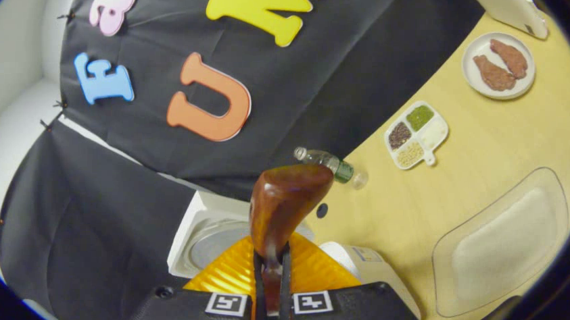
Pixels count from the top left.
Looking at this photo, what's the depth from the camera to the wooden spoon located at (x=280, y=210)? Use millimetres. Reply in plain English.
In camera coordinates, the wooden spoon located at (x=280, y=210) has a depth of 86 millimetres.

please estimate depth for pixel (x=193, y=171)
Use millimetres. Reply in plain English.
The distance from the camera to pixel (x=193, y=171) is 805 millimetres.

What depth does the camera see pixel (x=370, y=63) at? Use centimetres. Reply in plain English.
The depth of pixel (x=370, y=63) is 55.7 centimetres.

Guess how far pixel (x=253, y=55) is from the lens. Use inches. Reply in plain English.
Along the camera's viewing axis, pixel (x=253, y=55) is 23.3 inches out.

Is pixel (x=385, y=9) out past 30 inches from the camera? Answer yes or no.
No

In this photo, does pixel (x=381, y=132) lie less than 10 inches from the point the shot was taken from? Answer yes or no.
No

